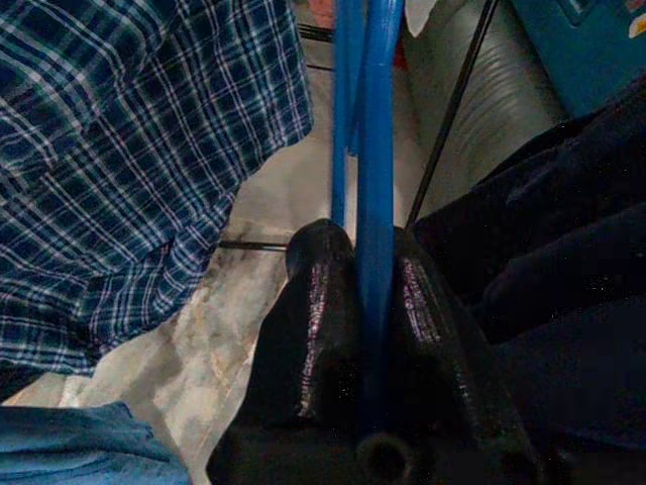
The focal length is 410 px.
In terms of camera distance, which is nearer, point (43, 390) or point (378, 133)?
point (378, 133)

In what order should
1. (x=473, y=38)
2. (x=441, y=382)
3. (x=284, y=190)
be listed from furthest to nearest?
(x=284, y=190)
(x=473, y=38)
(x=441, y=382)

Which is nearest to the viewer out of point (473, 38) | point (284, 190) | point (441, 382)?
point (441, 382)

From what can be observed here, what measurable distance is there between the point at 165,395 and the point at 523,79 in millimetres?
832

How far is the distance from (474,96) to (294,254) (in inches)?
30.54

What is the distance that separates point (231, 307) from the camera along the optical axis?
2.737 ft

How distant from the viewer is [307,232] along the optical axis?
0.284 ft

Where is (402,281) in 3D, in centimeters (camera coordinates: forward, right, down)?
(7.0, 1.3, 0.8)

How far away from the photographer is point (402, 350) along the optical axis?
6.5 centimetres

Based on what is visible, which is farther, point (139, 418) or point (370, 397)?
point (139, 418)

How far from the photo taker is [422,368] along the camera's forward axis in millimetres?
62

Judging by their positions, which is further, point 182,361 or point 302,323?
point 182,361

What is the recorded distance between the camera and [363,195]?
7.6 cm

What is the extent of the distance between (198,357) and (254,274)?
7.95 inches

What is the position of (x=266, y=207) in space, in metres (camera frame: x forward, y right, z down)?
(0.979, -0.134, -0.069)

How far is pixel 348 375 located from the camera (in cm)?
6.0

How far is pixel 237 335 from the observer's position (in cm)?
81.0

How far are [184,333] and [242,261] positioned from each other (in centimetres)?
19.1

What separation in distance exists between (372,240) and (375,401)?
0.087 feet

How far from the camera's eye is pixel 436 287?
69 millimetres

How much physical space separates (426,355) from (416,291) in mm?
11

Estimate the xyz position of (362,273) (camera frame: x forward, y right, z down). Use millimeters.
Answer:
(71, 7, 6)

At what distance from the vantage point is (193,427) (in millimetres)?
722
